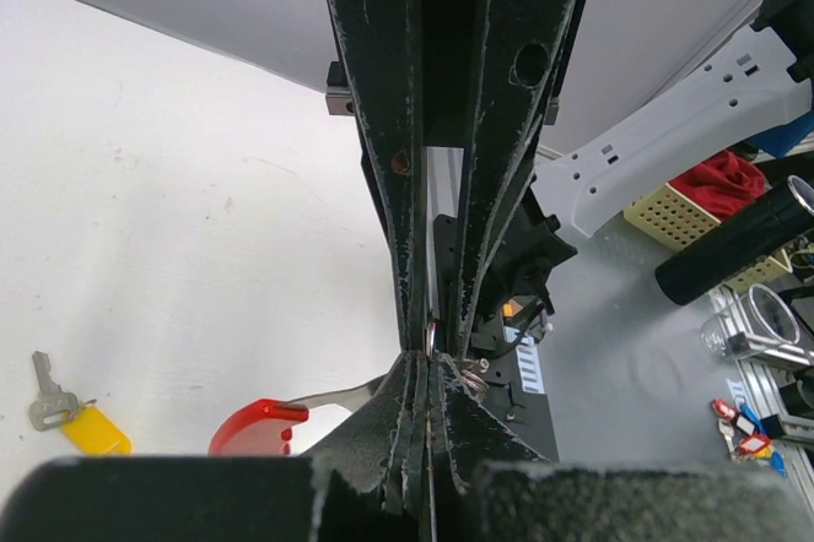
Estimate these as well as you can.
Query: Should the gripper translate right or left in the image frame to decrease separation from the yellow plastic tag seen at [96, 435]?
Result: Left.
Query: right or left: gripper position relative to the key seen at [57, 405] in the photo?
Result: Right.
